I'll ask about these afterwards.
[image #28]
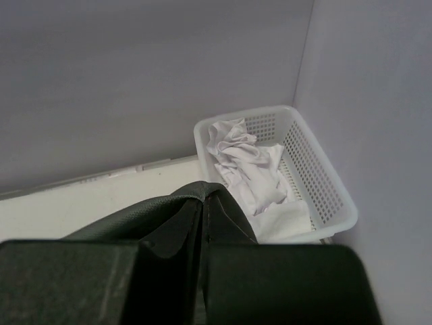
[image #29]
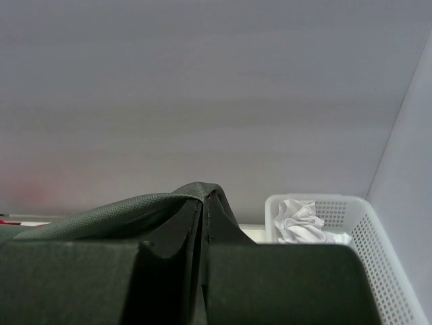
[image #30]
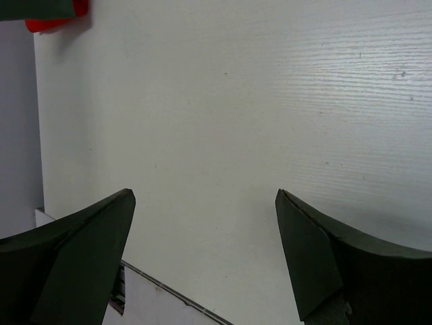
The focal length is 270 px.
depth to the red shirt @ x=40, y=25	23 inches
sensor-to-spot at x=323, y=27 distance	10 inches
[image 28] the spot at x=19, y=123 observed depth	22 inches
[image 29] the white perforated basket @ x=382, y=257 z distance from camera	23 inches
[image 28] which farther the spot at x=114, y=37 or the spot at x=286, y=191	The spot at x=286, y=191
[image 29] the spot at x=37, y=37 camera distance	20 inches
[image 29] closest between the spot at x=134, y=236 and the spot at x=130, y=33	The spot at x=134, y=236
